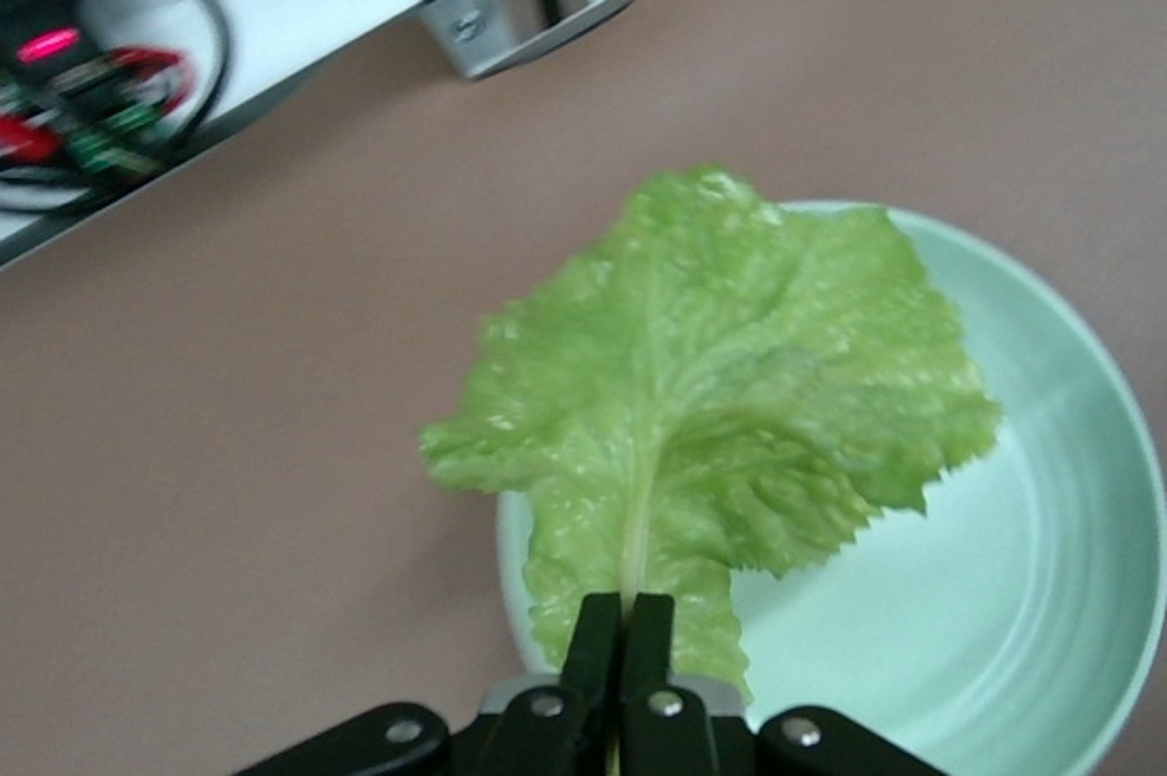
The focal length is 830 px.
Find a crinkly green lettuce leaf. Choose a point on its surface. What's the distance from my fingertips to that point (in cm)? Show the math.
Where the fingertips would meet: pixel (625, 674), depth ≈ 16.4 cm
Crinkly green lettuce leaf: pixel (743, 376), depth ≈ 17.5 cm
Forward = object depth − fingertip depth = 17.5 − 16.4 = 1.1 cm
Right of the fingertips ≈ 2.4 cm
Down from the fingertips ≈ -5.9 cm
Total distance = √(forward² + right² + down²) = √(1.1² + 2.4² + (-5.9)²) = 6.5 cm
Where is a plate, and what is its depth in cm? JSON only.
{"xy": [983, 630], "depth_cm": 25.4}
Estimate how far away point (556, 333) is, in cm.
18.8
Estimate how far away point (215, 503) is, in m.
0.276
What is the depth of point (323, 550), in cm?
27.1
